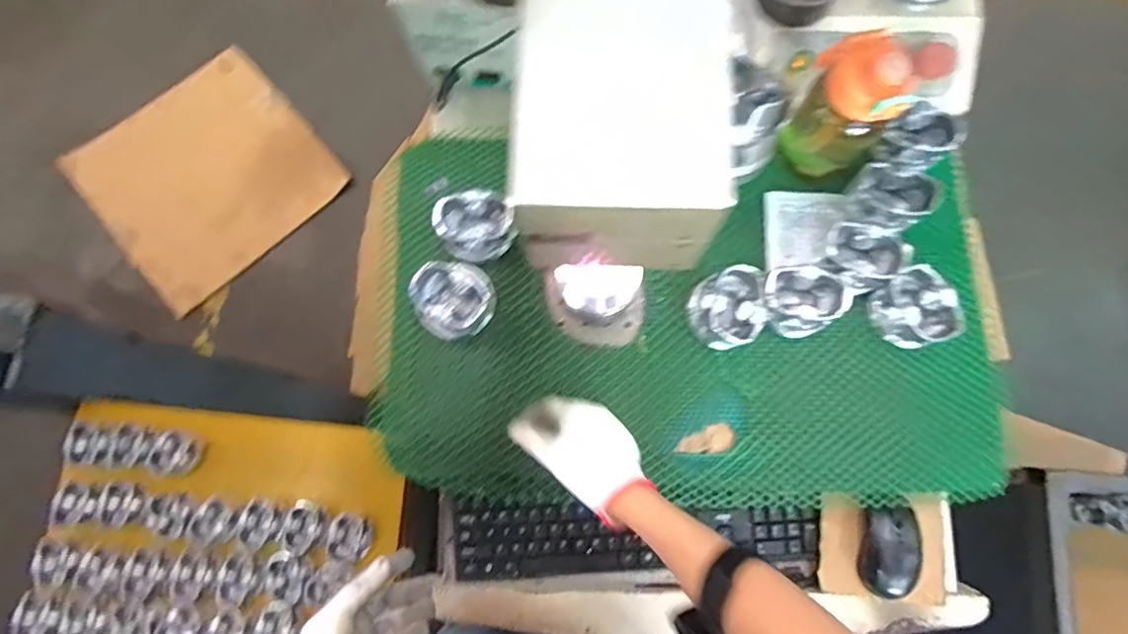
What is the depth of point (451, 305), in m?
0.60
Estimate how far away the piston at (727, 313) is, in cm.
60.8
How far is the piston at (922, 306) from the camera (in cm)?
62.2
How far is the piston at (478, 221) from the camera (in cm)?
64.3
